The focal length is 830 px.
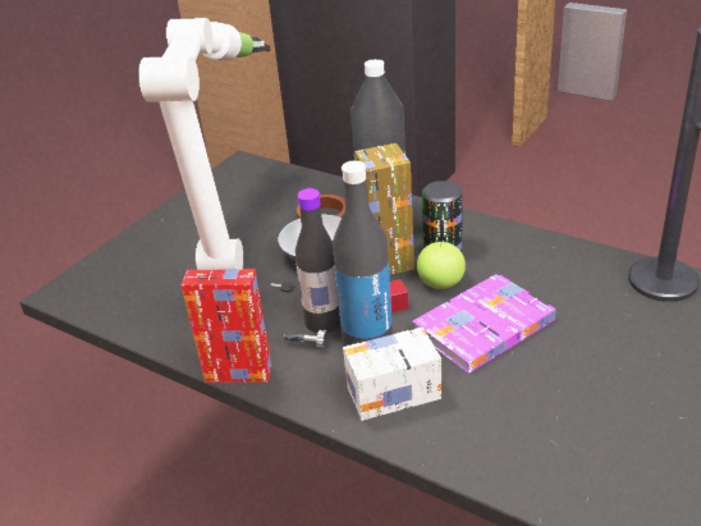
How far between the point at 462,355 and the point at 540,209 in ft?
5.754

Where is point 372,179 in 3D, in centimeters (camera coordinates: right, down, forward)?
(3.4, -12.7, 128.0)

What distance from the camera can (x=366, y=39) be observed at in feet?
8.655

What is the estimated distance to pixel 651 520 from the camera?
0.968 meters

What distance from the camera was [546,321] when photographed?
1.258 meters

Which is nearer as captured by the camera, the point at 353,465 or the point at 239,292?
the point at 239,292

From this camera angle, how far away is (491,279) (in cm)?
132.9

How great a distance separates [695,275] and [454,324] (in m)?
0.397

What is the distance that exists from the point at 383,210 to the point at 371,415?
345 mm

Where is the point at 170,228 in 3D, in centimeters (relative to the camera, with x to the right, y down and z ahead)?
(-33.6, -6.5, 156.3)

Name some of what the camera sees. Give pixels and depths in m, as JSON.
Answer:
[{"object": "bottle", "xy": [316, 266], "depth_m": 1.210}, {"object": "bolt", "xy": [307, 338], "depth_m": 1.249}, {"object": "can", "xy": [441, 214], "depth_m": 1.357}]

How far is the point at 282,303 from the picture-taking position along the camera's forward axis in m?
1.351

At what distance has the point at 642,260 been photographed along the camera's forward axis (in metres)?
1.351

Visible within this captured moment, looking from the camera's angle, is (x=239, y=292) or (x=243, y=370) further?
(x=243, y=370)

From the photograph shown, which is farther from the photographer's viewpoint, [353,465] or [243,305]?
[353,465]

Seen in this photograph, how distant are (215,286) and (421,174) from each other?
182.2 cm

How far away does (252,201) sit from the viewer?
162.0cm

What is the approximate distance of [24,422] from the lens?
219.5 centimetres
